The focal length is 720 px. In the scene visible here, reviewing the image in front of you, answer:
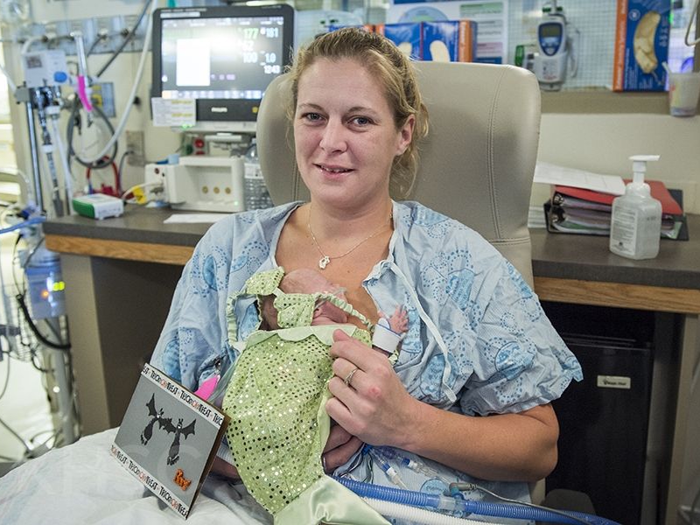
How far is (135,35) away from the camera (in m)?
2.50

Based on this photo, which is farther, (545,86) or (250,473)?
(545,86)

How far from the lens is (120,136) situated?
2.62 meters

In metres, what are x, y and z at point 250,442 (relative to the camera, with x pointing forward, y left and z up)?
(1.05, 0.15, -0.26)

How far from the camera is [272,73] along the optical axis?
213cm

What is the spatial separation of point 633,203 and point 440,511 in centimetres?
83

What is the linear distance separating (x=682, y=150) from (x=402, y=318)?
1.19 meters

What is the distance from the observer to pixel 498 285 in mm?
1226

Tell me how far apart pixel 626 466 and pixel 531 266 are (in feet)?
1.79

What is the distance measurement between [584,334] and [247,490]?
910 millimetres

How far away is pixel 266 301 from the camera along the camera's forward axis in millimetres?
1270

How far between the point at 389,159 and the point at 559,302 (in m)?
0.67

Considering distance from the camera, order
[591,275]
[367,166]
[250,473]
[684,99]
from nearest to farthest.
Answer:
[250,473] < [367,166] < [591,275] < [684,99]

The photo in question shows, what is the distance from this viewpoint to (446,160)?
4.57 ft

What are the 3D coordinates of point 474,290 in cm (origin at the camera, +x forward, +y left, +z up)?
(122, -21, -5)

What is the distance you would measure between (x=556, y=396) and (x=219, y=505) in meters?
0.58

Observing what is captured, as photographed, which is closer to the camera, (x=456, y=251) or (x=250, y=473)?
(x=250, y=473)

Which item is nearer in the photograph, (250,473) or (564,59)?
(250,473)

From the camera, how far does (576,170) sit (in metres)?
2.00

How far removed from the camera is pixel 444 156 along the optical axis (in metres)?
1.39

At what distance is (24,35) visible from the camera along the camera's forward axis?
2.66m

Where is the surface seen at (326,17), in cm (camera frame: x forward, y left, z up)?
(230, 7, 78)

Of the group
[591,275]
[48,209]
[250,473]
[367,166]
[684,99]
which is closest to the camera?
[250,473]
